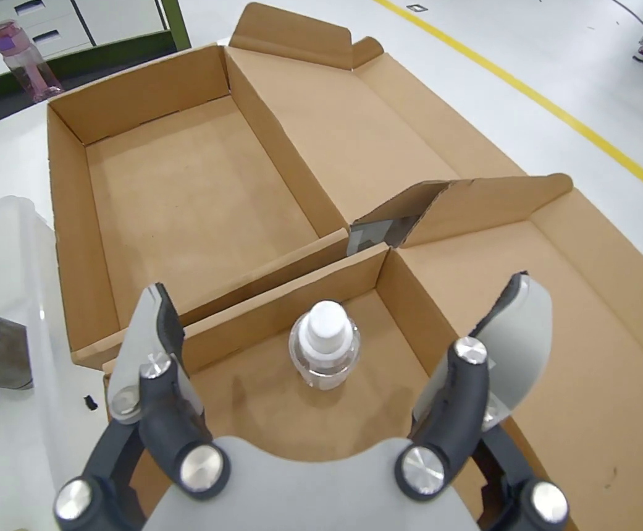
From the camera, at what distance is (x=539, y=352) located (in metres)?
0.081

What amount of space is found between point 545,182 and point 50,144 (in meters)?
0.499

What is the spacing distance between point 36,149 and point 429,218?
1.674ft

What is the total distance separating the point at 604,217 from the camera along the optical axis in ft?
0.953

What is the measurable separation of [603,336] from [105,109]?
58.4 cm

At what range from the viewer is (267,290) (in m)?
0.222

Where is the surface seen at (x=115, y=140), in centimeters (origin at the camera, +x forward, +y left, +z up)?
(37.4, 26.8, 16.2)

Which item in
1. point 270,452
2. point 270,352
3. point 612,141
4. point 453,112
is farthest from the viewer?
point 612,141

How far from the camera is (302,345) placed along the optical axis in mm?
141

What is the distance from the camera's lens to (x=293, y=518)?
5.1 centimetres

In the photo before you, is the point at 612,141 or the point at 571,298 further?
the point at 612,141

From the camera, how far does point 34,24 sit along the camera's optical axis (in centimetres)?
124.7

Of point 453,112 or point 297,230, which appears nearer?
point 297,230

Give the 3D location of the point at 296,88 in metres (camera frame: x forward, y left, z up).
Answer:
(0.342, 0.031, 0.208)

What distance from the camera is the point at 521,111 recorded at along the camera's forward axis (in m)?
1.372

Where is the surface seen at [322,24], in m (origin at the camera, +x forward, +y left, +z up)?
(0.395, 0.000, 0.334)

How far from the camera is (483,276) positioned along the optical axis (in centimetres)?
23.1

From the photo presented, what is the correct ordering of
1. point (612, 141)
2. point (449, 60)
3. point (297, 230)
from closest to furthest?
point (297, 230) → point (612, 141) → point (449, 60)

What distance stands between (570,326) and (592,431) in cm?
8.5

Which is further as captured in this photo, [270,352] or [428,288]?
[270,352]

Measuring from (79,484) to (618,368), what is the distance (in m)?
0.341

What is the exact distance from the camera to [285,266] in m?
0.215

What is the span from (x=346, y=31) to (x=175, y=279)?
1.373ft
